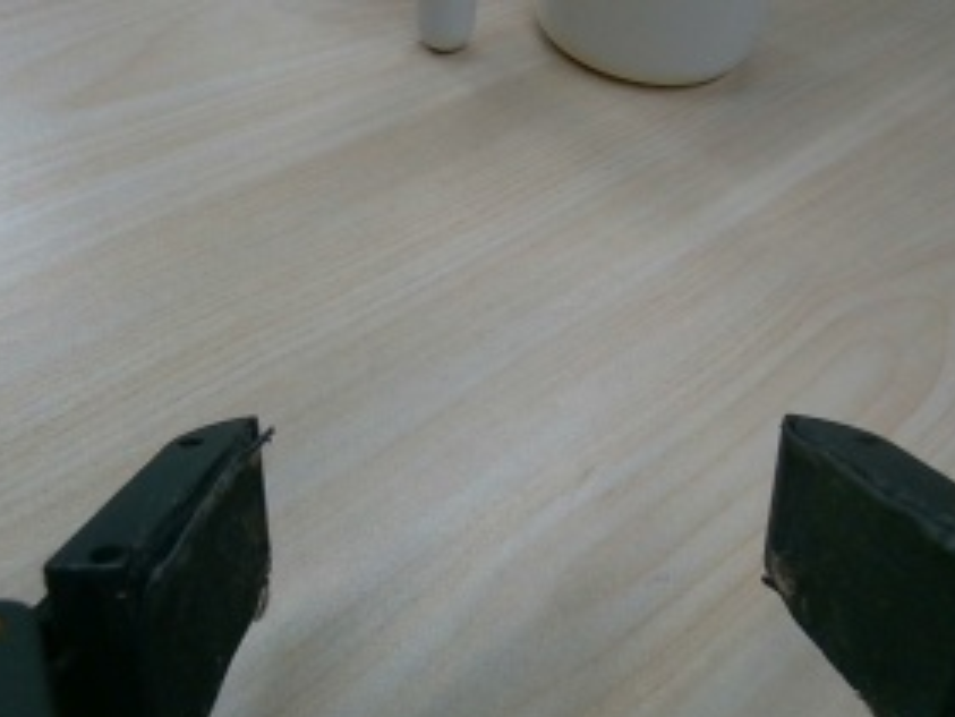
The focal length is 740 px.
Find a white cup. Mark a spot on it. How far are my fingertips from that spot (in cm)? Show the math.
Where the fingertips would meet: pixel (525, 457), depth ~ 11.4 cm
White cup: pixel (650, 42), depth ~ 20.8 cm
Forward = object depth - fingertip depth = 20.8 - 11.4 = 9.4 cm
Right of the fingertips ~ 4.4 cm
Down from the fingertips ~ -11.1 cm
Total distance = sqrt(forward**2 + right**2 + down**2) = sqrt(9.4**2 + 4.4**2 + (-11.1)**2) = 15.2 cm
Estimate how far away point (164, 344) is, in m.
0.15
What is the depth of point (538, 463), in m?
0.14
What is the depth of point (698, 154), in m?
0.20
